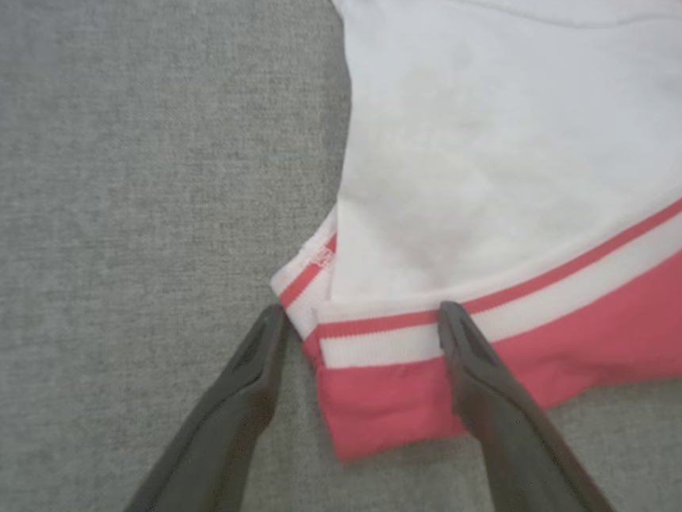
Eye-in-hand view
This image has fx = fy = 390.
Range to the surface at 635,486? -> Looks like 9.9 centimetres.
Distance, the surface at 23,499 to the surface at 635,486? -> Best guess: 15.5 centimetres.
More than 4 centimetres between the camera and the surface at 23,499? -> Yes
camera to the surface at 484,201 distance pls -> Roughly 10.5 centimetres from the viewpoint.
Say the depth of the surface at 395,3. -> Its depth is about 12.1 centimetres.
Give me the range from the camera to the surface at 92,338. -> Around 9.1 centimetres.
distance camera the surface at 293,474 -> 8.9 centimetres or so.
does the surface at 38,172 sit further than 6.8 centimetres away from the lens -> Yes
